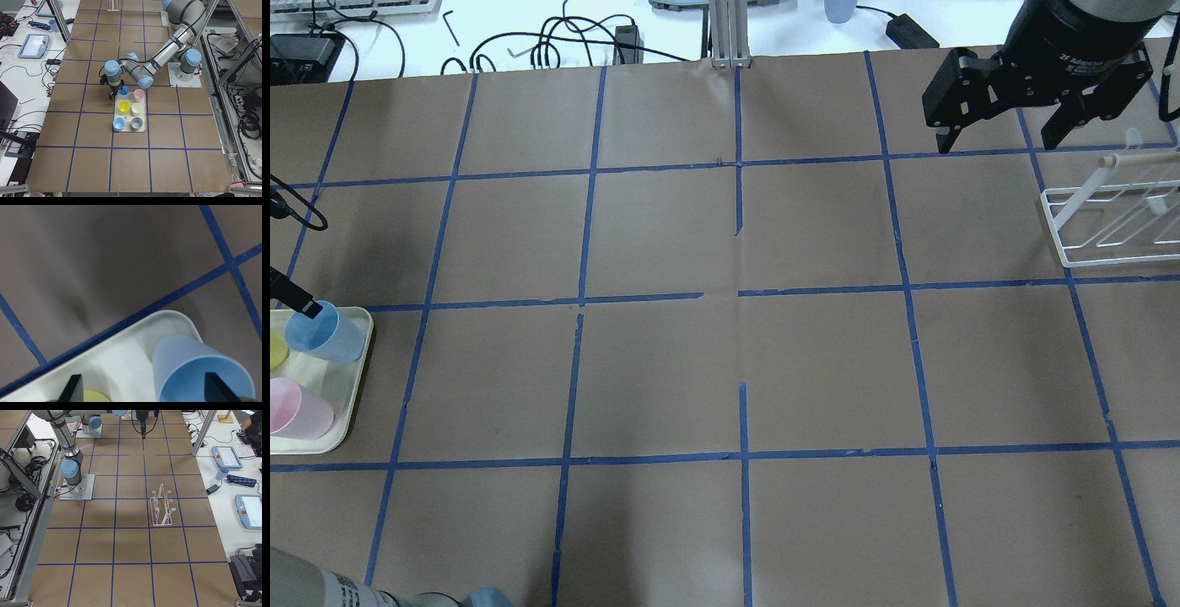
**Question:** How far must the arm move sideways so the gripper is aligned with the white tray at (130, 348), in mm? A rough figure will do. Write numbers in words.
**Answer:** Nine millimetres to the left

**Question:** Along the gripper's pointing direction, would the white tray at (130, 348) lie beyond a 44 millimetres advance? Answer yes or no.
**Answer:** Yes

